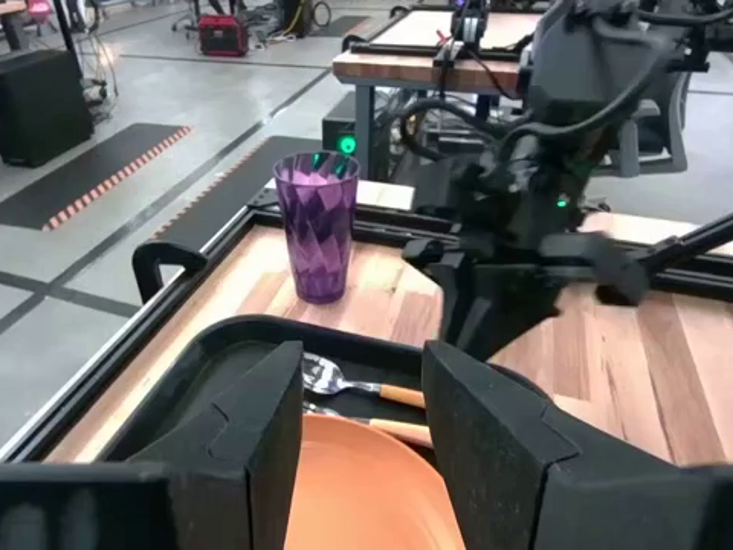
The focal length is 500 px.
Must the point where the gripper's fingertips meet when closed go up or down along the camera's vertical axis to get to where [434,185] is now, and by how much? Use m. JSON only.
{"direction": "up", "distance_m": 0.079}

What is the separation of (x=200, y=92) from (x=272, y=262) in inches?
161.75

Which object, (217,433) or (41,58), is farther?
(41,58)

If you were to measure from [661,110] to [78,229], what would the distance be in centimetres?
255.2

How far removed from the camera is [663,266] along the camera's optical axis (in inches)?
23.89

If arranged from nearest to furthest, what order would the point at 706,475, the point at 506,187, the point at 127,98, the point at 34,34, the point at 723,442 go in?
1. the point at 706,475
2. the point at 506,187
3. the point at 723,442
4. the point at 34,34
5. the point at 127,98

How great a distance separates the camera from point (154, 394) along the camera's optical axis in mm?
432

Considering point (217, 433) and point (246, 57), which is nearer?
point (217, 433)

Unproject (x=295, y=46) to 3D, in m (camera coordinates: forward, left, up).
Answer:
(5.585, 0.816, 2.598)

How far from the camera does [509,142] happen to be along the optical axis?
355 mm

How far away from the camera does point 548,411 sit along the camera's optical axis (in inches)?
2.97

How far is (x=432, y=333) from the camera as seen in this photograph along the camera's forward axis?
1.794 feet

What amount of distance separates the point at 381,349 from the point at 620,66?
308mm

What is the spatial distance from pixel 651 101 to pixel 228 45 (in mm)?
4736

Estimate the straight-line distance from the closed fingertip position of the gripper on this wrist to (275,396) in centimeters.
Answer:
3.7

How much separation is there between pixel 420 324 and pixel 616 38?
33.5cm

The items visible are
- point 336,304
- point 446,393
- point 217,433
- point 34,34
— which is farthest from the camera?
point 34,34

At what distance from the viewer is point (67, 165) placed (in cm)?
296.5

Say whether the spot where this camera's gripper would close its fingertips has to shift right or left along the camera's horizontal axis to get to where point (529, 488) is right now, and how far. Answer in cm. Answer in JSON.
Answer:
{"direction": "right", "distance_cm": 2.1}

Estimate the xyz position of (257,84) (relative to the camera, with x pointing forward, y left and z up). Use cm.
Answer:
(440.4, 99.1, 171.6)

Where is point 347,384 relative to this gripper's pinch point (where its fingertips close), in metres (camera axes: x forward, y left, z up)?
(0.361, 0.020, -0.084)

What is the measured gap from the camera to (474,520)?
0.269ft

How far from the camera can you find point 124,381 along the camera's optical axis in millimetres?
468

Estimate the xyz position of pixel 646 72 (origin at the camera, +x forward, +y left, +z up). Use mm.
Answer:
(290, -156, 113)

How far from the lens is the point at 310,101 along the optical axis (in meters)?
4.03

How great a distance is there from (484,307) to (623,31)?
0.18m

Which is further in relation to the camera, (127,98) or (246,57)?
(246,57)
